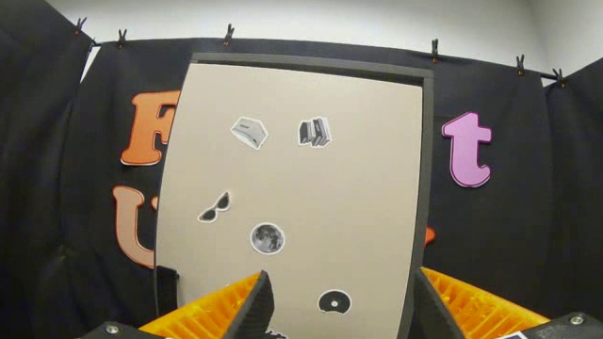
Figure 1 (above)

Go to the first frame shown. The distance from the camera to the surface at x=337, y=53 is 842 millimetres.
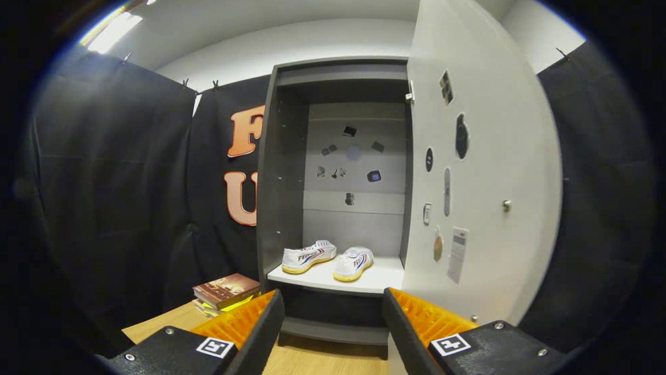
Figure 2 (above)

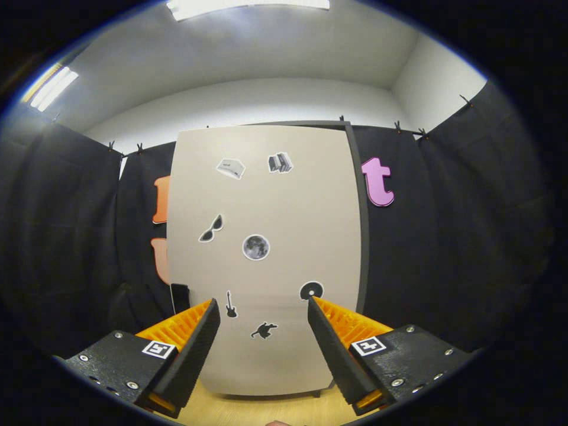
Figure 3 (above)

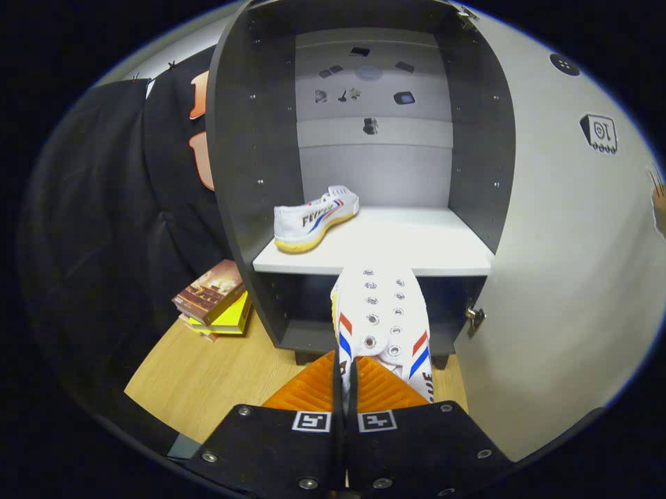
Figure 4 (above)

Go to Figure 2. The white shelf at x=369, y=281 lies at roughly 473 millimetres from the camera.
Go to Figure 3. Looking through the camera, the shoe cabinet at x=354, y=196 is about 346 millimetres away.
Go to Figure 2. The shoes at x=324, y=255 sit 600 millimetres from the camera.
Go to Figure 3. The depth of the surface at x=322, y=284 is 313 millimetres.
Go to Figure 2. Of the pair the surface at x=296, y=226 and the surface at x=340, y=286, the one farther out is the surface at x=296, y=226.
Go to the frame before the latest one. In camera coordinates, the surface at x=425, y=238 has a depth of 681 millimetres.
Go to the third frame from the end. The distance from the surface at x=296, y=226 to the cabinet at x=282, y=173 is 216 millimetres.
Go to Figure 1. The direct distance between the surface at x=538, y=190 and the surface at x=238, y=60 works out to 878 millimetres.
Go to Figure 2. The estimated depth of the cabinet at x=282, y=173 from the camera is 591 millimetres.
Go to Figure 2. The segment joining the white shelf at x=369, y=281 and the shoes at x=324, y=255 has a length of 173 millimetres.
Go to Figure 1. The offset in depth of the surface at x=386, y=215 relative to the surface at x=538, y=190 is -333 millimetres.
